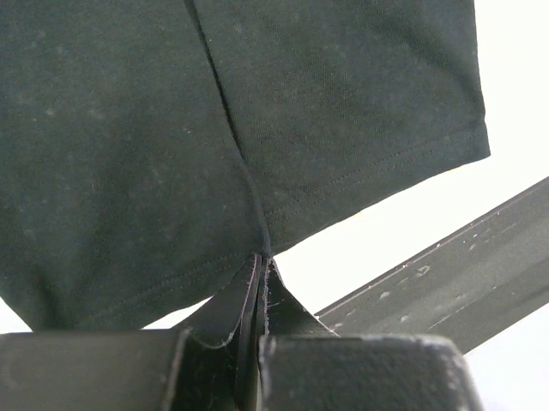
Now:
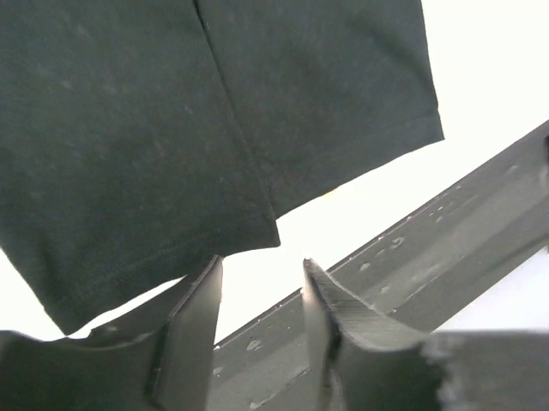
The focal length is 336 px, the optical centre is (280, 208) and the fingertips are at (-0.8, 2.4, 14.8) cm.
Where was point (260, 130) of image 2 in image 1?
[272, 154]
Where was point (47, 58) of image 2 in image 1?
[27, 84]
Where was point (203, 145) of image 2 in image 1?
[203, 170]
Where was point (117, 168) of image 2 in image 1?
[111, 199]
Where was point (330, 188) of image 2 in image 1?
[352, 213]
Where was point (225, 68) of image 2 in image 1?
[229, 86]
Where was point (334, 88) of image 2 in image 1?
[360, 102]
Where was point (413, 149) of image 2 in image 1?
[451, 168]
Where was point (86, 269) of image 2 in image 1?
[87, 303]
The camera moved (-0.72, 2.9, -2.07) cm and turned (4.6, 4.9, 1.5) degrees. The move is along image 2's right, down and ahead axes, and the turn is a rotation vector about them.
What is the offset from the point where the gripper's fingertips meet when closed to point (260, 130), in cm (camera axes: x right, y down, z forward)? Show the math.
Match in image 1: (272, 154)
Lens distortion: small
Without the rotation = (272, 154) rotated by (-4.6, -4.9, -1.5) degrees = (242, 182)
Shift in y = 182 - 130 = 52 px
Pixels from centre = 182 - 208 = -26 px
Depth = (focal length · move down - pixels from centre · move ahead) / shift = (336 · 2.9 - (-26) · (-2.07)) / 52 = (974.4 - 53.82) / 52 = 920.58 / 52 = 17.7 cm
Right of the camera = (x - centre x) · depth / focal length = (260 - 280) · 17.7 / 336 = -1.1 cm
Down from the camera = (y - centre y) · depth / focal length = (130 - 208) · 17.7 / 336 = -4.1 cm
From the fingertips = (right, down, depth) - fingertips = (-1.1, -4.1, 17.7) - (-0.8, 2.4, 14.8) = (-0.3, -6.5, 2.9) cm
Is that point where the fingertips would close? no
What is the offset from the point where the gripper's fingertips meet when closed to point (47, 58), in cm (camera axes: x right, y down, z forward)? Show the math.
Match in image 1: (27, 84)
Lens distortion: small
Without the rotation = (27, 84) rotated by (-4.6, -4.9, -1.5) degrees = (-17, 113)
Shift in x = -17 - 47 = -64 px
Pixels from centre = -17 - 280 = -297 px
Depth = (focal length · move right - pixels from centre · move ahead) / shift = (336 · (-0.72) - (-297) · (-2.07)) / (-64) = (-241.92 - 614.79) / (-64) = -856.71 / (-64) = 13.4 cm
Right of the camera ≈ -9.4 cm
Down from the camera ≈ -6.1 cm
From the fingertips = (right, down, depth) - fingertips = (-9.4, -6.1, 13.4) - (-0.8, 2.4, 14.8) = (-8.6, -8.5, -1.4) cm
Is that point where the fingertips would close? no
